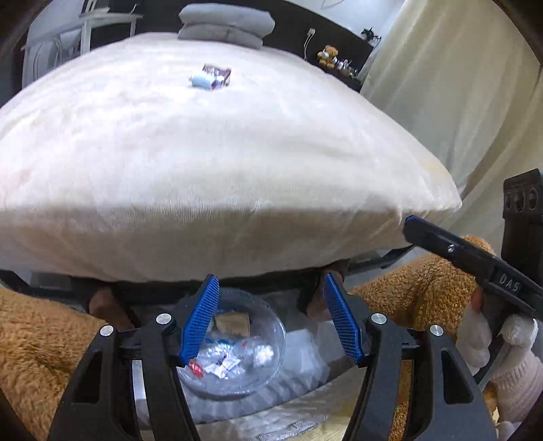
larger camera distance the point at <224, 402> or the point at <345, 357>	point at <345, 357>
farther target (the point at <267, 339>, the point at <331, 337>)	point at <331, 337>
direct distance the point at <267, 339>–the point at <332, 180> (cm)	39.1
